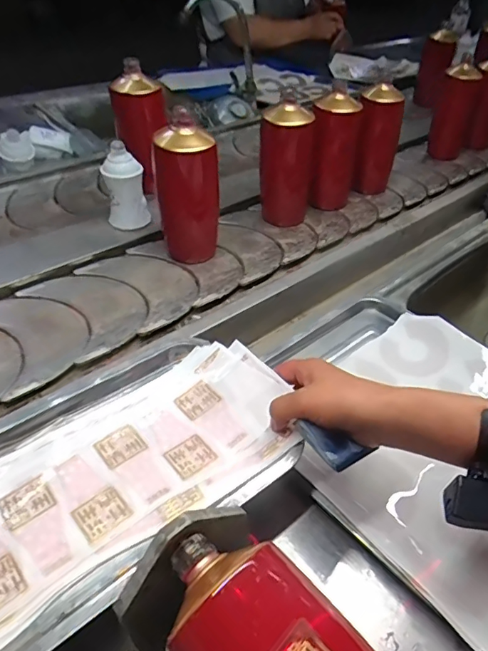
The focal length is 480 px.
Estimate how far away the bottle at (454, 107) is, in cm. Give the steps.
Opposite edges: (469, 55), (438, 160)
Actual size ≈ 22.8 cm
Size in the image = √((469 − 438)² + (160 − 55)²) = 109 px
Distance from the camera = focal length × actual size / size in the image = 480 × 22.8 / 109 = 100.4 cm
